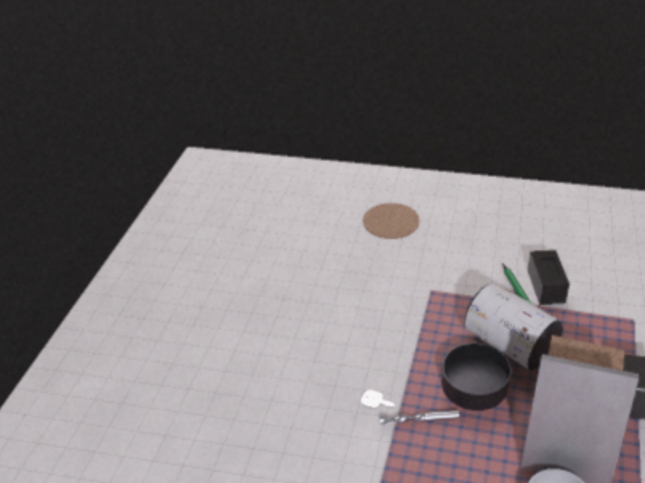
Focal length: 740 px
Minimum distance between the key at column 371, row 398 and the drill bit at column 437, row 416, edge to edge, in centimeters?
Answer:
About 2 cm
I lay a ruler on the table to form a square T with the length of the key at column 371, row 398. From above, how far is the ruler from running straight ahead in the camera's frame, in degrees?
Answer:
About 26 deg
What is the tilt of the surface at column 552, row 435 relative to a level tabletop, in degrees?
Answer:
About 72 deg
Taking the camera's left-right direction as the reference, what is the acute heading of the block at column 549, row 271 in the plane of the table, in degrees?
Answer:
About 89 deg
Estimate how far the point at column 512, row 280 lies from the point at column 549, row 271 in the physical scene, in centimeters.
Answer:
About 5 cm
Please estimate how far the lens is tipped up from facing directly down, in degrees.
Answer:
About 51 deg
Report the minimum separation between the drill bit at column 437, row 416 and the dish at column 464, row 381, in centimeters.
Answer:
About 1 cm
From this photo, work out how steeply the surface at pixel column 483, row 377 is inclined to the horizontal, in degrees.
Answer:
About 0 deg
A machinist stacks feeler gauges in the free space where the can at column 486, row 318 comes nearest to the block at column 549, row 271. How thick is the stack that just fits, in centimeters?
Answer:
About 6 cm
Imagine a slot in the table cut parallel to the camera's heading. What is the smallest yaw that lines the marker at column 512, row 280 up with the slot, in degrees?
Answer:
About 9 deg
